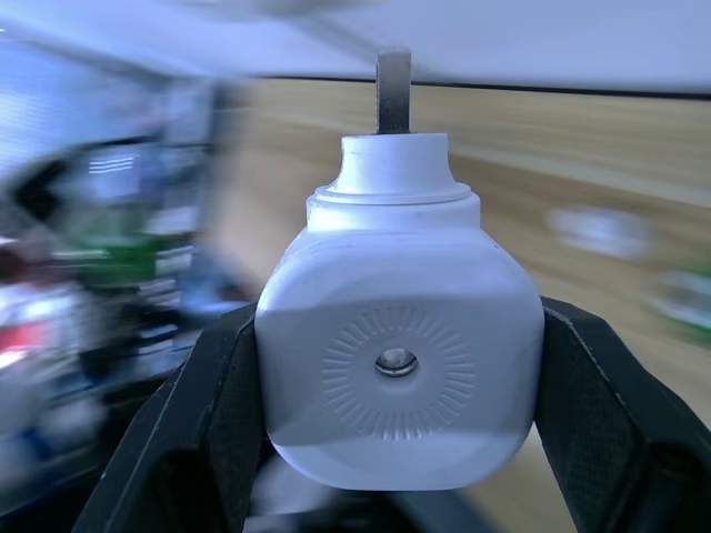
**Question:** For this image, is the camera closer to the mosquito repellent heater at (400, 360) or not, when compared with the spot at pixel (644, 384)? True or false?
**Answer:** false

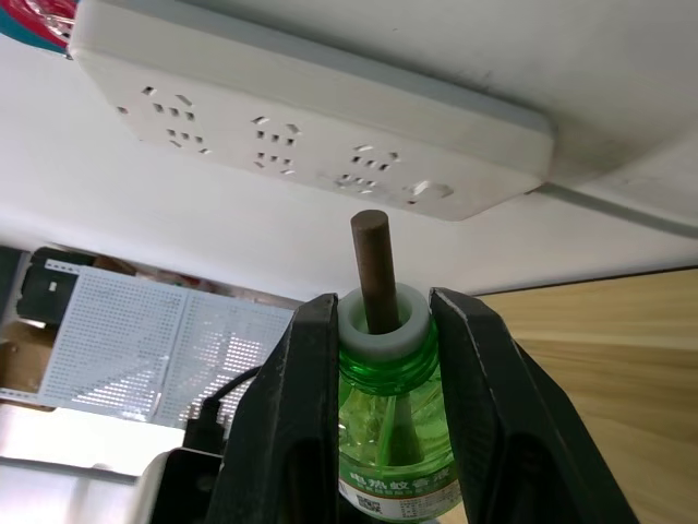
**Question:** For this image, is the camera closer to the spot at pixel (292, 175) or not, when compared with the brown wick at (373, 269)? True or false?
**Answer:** false

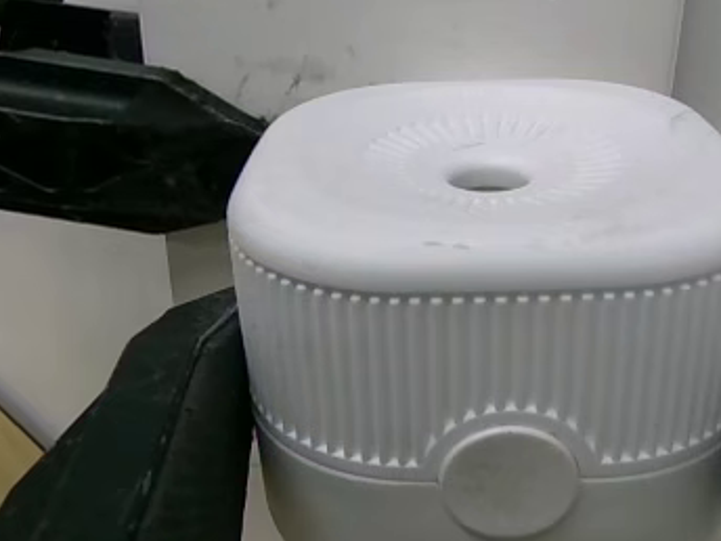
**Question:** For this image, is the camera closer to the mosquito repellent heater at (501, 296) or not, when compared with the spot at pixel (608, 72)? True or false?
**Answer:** true

